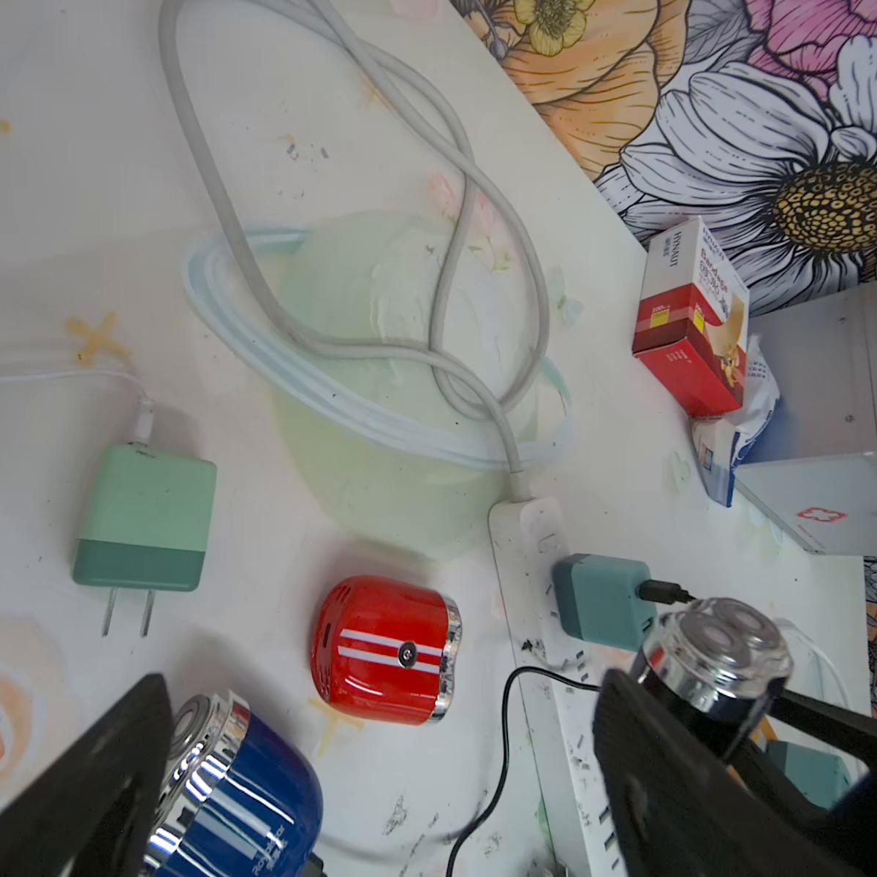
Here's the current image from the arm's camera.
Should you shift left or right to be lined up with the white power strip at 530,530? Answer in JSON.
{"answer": "right"}
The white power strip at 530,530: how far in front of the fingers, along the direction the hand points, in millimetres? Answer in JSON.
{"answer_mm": 167}
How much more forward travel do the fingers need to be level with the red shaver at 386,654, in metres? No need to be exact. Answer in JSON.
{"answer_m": 0.09}
